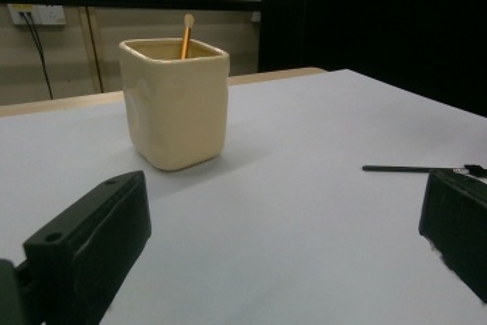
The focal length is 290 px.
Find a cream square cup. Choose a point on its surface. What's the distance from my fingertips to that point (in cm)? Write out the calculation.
Where the fingertips would meet: at (281, 182), depth: about 11.4 cm
Cream square cup: at (175, 88), depth: about 24.3 cm
Ahead = object depth - fingertip depth = 24.3 - 11.4 = 12.9 cm
Right of the fingertips: about -7.7 cm
Down from the fingertips: about -6.9 cm
Total distance = sqrt(ahead^2 + right^2 + down^2) = sqrt(12.9^2 + (-7.7)^2 + (-6.9)^2) = 16.5 cm
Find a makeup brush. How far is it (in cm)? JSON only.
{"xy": [188, 18], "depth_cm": 30.2}
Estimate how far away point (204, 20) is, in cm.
156.9
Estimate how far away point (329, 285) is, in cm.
20.2
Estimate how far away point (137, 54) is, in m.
0.238
